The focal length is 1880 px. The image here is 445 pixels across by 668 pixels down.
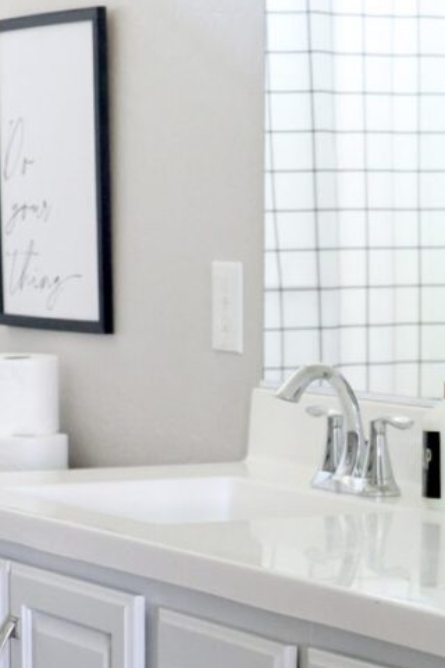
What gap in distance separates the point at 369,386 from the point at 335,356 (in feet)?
0.27

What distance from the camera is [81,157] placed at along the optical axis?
121 inches

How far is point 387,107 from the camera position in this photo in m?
2.42

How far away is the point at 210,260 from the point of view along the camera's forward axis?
276cm

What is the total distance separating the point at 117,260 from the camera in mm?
3003

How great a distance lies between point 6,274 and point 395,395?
109cm

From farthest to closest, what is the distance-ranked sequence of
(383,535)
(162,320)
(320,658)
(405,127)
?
(162,320)
(405,127)
(383,535)
(320,658)

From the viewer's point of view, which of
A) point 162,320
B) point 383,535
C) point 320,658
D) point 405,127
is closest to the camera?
point 320,658

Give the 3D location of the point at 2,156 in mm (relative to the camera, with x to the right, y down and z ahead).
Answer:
(-383, -308, 3304)

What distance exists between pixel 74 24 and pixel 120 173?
0.88 feet

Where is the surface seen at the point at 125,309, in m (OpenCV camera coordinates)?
(-0.15, -0.04, 2.98)

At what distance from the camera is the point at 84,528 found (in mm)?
1996

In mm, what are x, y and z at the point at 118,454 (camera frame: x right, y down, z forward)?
(-165, 191, 2994)

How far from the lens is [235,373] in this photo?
2717 mm

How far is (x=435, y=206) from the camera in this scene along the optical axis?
2.34 meters

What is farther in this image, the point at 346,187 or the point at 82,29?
the point at 82,29

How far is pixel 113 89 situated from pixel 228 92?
34 cm

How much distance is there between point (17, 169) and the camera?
3257 millimetres

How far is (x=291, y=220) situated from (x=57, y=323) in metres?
0.68

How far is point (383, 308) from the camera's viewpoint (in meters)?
2.42

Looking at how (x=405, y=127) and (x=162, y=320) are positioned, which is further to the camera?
(x=162, y=320)

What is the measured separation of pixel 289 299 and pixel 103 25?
652 millimetres

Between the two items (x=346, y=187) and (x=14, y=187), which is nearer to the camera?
(x=346, y=187)
